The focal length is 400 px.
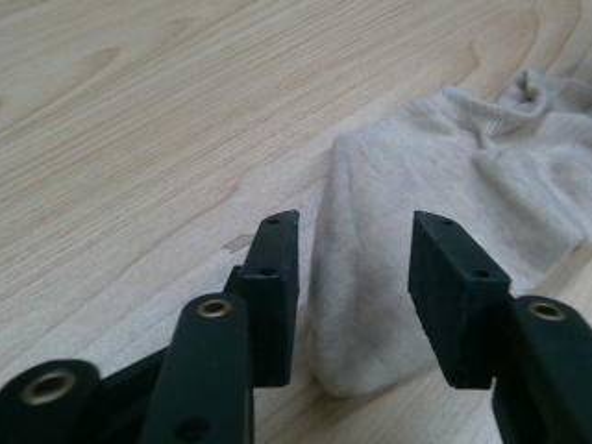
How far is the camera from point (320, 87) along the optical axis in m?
0.174

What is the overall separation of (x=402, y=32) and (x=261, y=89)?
0.258ft

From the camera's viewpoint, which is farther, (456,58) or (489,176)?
(456,58)

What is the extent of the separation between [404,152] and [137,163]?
0.100m

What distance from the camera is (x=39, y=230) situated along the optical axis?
0.454 ft

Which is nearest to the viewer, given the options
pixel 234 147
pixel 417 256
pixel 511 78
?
pixel 417 256

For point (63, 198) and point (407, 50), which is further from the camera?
point (407, 50)

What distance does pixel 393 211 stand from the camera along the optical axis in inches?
5.03

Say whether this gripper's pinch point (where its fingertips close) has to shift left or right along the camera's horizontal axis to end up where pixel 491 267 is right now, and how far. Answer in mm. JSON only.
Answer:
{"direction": "right", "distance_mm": 21}

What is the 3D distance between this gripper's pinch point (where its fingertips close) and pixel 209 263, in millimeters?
48

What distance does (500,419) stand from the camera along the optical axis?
2.64 inches

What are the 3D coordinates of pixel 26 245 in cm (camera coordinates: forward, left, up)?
(13.6, 8.8, -0.8)

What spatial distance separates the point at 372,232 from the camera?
0.121 meters

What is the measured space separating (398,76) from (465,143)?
46 mm

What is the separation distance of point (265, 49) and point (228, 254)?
0.104 metres

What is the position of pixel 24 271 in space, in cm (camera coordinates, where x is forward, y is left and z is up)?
(13.1, 8.6, -1.6)

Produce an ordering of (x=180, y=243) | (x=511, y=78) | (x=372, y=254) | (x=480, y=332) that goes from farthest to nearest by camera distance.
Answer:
(x=511, y=78), (x=180, y=243), (x=372, y=254), (x=480, y=332)

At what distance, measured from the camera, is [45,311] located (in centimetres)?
12.5

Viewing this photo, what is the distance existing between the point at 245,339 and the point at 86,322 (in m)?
0.083

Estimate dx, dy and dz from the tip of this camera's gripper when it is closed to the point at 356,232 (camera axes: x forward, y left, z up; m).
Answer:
(0.005, -0.002, 0.005)

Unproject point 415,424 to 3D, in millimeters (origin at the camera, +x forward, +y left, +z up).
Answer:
(109, -33, -56)

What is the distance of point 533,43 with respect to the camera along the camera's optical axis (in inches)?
7.53

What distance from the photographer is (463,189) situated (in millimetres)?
146

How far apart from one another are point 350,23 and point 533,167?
0.370ft

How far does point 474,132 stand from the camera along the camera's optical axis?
6.15 inches

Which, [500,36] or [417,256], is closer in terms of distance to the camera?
[417,256]

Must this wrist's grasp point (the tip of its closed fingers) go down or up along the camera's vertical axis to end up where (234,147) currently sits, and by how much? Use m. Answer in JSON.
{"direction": "up", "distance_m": 0.037}
